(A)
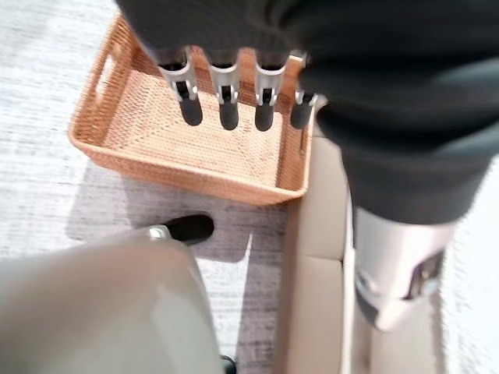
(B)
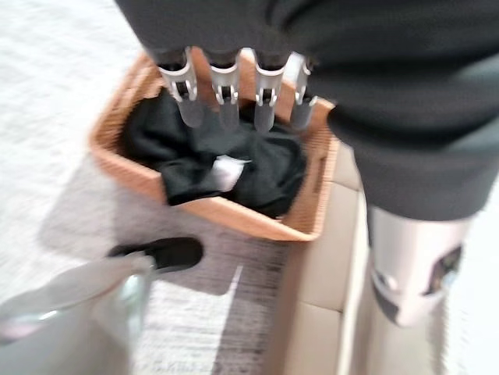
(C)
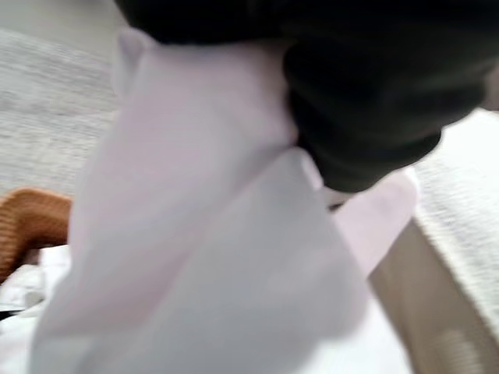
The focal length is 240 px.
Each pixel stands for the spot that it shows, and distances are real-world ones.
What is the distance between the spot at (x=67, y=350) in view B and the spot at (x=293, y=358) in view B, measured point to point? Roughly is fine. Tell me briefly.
Straight line: 33 centimetres.

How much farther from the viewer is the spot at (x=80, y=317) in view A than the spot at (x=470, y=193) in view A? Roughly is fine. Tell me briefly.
Something like 11 centimetres.

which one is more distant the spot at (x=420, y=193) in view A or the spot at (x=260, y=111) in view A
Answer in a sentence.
The spot at (x=260, y=111) in view A is more distant.

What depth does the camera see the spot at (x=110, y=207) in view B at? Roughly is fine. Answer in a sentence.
I'd estimate 53 centimetres.

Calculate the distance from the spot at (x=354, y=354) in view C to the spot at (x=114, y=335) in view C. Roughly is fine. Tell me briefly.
8 centimetres

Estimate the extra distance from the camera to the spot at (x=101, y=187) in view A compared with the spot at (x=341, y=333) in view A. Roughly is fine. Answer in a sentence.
The spot at (x=101, y=187) in view A is 21 centimetres farther back.

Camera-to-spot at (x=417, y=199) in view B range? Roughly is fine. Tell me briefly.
About 7 centimetres.

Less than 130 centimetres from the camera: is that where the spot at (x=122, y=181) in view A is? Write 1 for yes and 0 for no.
1

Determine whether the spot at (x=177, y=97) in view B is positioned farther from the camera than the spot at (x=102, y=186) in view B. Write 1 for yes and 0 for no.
0

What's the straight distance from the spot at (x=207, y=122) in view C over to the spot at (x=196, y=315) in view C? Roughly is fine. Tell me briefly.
6 centimetres

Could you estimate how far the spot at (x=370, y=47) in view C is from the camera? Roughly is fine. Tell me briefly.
5 centimetres.

